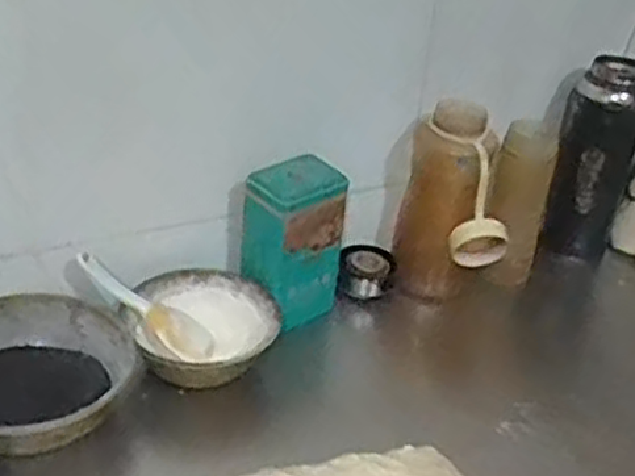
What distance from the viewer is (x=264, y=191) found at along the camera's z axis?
0.858m

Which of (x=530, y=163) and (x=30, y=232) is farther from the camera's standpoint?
(x=530, y=163)

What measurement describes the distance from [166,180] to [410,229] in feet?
0.896

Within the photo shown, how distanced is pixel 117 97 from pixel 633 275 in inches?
23.83

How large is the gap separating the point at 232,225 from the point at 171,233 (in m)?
0.065

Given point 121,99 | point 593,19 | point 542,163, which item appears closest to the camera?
point 121,99

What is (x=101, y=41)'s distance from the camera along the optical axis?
2.562ft

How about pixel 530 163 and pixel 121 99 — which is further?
pixel 530 163

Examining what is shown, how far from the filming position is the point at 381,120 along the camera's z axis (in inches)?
37.73

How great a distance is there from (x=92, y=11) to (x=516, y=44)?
626mm

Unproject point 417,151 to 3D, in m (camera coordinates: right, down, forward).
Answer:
(0.106, -0.091, 0.928)

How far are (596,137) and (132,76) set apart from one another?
19.61 inches

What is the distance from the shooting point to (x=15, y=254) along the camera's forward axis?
83.6 centimetres

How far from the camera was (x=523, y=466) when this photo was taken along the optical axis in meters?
0.849

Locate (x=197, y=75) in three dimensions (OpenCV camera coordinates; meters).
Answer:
(-0.118, -0.160, 0.862)

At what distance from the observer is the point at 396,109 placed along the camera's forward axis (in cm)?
95.3

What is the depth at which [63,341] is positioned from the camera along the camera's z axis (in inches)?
33.94

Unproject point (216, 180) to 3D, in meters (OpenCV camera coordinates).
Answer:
(-0.104, -0.059, 0.896)

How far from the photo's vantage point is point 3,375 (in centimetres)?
84.4

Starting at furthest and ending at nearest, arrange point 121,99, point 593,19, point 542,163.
point 593,19, point 542,163, point 121,99

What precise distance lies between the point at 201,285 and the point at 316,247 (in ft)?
0.416

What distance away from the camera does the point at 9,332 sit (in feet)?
2.742

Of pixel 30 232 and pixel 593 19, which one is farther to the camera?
pixel 593 19
